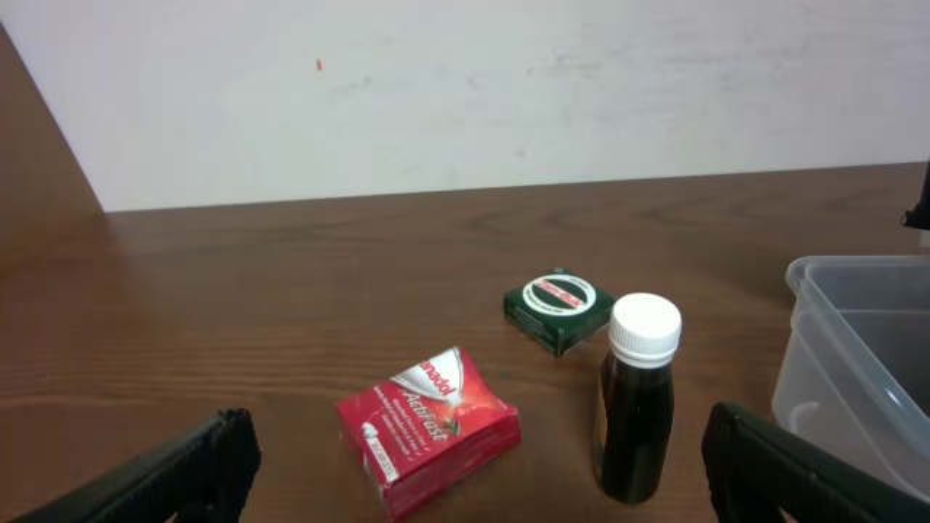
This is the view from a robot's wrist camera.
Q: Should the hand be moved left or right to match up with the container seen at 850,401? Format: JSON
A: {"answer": "right"}
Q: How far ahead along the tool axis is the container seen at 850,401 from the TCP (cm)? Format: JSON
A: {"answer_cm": 8.9}
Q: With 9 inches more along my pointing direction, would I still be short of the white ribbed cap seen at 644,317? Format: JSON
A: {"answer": false}
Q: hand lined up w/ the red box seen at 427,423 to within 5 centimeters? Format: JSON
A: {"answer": false}
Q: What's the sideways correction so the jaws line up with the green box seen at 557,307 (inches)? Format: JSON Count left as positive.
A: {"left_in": -2.6}
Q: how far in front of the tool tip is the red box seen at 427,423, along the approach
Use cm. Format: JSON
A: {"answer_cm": 12.5}
